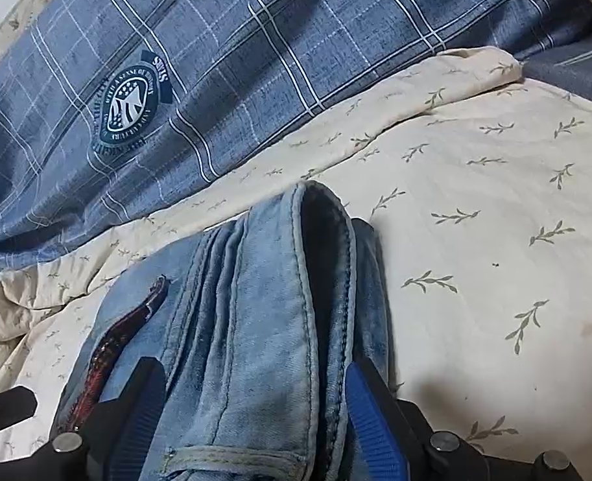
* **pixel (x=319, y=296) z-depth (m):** 0.18
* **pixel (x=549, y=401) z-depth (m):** 0.12
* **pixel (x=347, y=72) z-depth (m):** 0.41
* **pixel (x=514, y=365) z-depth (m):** 0.14
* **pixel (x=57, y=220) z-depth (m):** 0.57
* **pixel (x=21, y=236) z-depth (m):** 0.59
